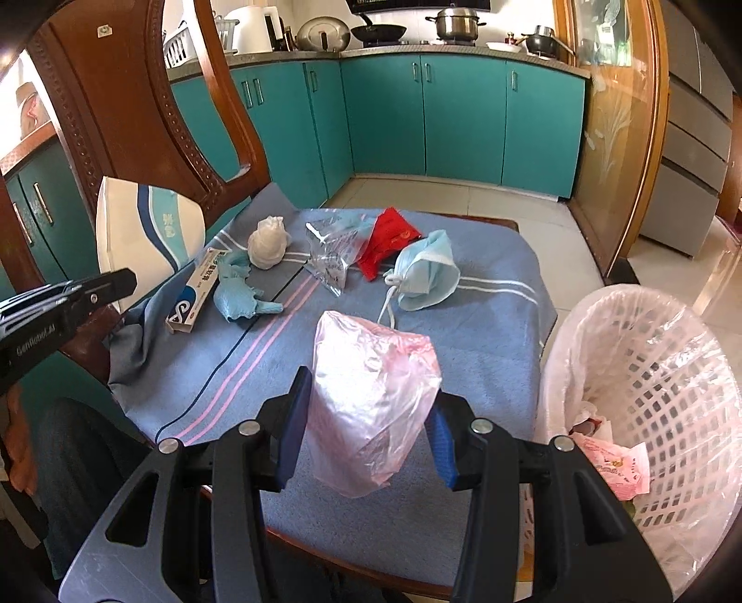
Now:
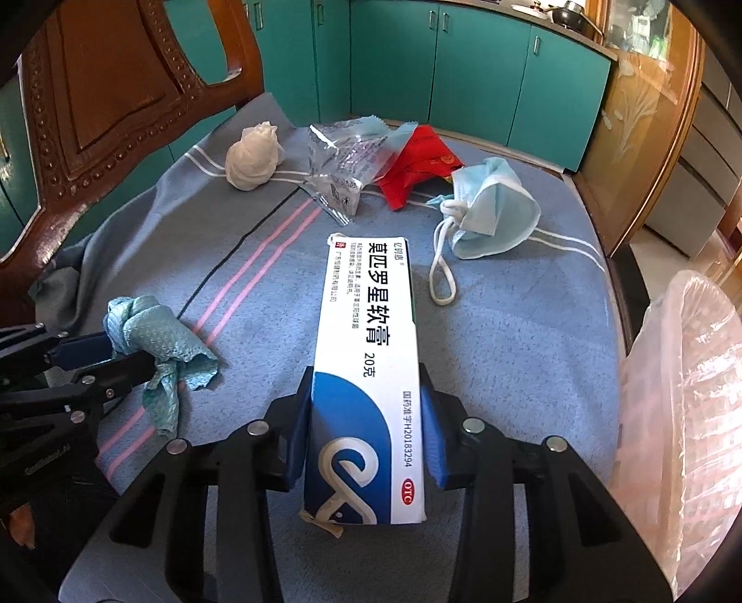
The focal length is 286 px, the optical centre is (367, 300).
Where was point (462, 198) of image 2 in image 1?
[399, 272]
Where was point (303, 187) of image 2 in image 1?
[305, 266]
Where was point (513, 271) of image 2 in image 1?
[447, 315]
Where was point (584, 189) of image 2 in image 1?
[578, 213]
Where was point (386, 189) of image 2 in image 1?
[362, 266]
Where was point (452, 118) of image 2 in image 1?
[447, 165]
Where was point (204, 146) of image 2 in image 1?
[229, 231]
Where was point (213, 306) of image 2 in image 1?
[249, 352]
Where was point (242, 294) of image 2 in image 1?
[268, 343]
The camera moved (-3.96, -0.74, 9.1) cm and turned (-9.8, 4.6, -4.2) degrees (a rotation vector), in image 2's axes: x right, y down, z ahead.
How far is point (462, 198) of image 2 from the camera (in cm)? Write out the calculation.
In image 1: (399, 272)
Lens distortion: too large to triangulate
Depth by eye ~ 14.4 cm
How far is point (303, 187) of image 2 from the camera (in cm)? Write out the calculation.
In image 1: (305, 266)
Lens distortion: too large to triangulate
Depth by eye ~ 22.4 cm
